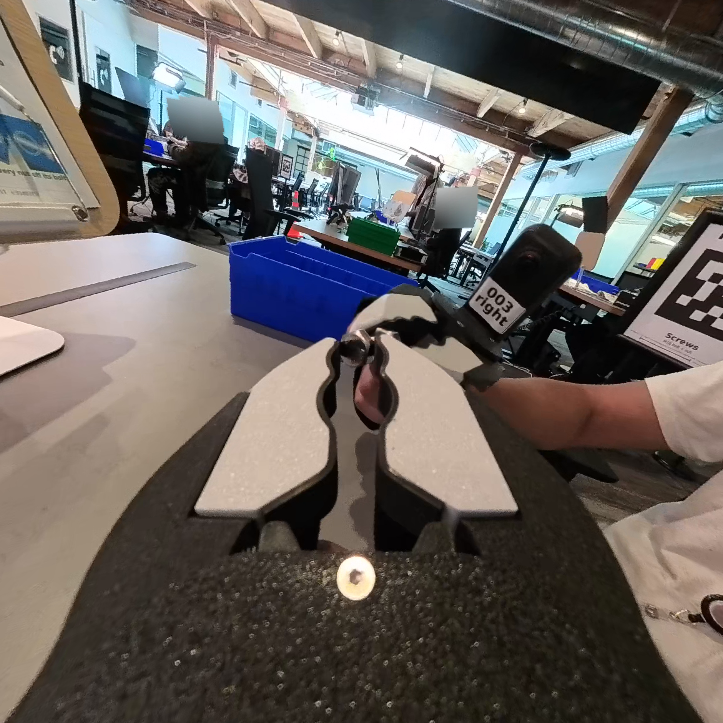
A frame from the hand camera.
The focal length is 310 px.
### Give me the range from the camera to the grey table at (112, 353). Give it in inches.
around 12.4 in

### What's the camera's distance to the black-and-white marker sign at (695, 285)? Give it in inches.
around 26.1 in

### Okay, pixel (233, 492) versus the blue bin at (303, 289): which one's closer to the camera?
pixel (233, 492)

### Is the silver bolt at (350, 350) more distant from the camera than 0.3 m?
no

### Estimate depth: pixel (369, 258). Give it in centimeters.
around 179.9 cm

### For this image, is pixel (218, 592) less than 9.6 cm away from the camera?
yes

